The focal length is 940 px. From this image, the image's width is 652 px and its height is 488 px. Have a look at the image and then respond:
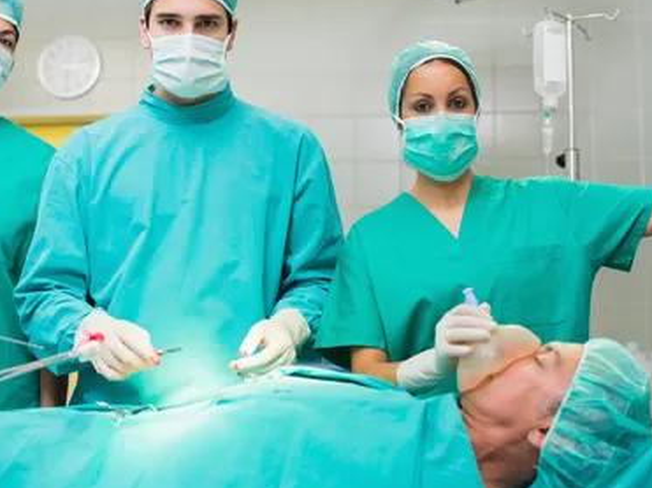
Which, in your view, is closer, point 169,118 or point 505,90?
point 169,118

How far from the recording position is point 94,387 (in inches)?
67.6

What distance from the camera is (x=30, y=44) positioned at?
3900mm

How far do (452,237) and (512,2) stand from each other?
2.07 meters

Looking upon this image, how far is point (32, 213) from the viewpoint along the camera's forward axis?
2.05 meters

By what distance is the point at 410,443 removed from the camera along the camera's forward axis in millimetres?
1200

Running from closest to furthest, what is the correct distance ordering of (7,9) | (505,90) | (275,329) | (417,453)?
1. (417,453)
2. (275,329)
3. (7,9)
4. (505,90)

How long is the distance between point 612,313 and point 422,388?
82.9 inches

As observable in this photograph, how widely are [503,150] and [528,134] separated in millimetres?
110

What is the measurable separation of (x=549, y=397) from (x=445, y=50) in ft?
2.68

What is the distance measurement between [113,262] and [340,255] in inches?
17.0

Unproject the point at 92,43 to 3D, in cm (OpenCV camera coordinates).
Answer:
(-97, -83, 387)

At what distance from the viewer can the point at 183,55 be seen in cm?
178

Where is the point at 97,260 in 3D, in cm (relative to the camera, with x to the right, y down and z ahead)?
(-43, 3, 176)

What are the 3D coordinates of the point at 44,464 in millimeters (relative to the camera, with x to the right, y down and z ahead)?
(-371, 291, 1252)

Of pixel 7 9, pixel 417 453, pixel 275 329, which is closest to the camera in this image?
pixel 417 453

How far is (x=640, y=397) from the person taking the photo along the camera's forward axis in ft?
4.10

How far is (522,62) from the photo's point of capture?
11.8 ft

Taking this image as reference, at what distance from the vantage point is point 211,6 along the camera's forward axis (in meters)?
1.83

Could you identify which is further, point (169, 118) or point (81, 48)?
point (81, 48)

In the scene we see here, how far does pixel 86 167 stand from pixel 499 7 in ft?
7.47

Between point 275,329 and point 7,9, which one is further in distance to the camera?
point 7,9

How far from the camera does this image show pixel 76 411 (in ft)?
4.60
